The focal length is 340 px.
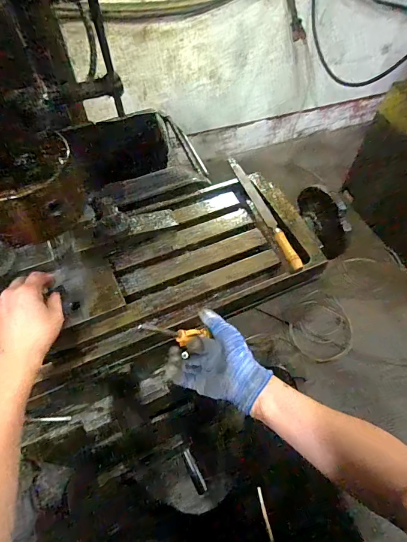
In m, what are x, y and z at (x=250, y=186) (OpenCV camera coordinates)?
(0.090, -0.160, 0.644)

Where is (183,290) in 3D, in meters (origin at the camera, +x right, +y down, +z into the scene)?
(-0.030, 0.029, 0.520)

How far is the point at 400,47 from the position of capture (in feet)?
5.960

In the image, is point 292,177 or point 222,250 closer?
point 222,250

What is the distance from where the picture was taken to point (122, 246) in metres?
0.533

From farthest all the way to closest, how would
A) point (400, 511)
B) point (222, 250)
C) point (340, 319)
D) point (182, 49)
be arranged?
point (182, 49)
point (340, 319)
point (222, 250)
point (400, 511)

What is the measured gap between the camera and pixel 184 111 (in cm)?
172.5

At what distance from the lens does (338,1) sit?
1.555 m

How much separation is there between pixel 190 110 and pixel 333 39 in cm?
80.0

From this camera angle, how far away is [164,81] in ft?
5.168

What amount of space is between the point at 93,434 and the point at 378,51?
7.309 ft

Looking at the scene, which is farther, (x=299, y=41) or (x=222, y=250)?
(x=299, y=41)

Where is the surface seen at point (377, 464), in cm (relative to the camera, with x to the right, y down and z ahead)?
(19.0, 21.1, 35.7)

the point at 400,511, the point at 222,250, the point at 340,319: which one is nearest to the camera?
the point at 400,511

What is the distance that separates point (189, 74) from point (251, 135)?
56.2 cm

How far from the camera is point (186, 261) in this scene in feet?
1.776

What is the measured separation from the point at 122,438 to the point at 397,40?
88.88 inches

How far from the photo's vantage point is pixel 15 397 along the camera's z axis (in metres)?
0.338

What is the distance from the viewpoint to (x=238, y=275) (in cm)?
56.2

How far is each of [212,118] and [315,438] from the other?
5.722 ft

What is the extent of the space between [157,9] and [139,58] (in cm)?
19.0

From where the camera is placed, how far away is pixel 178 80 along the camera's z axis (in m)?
1.602
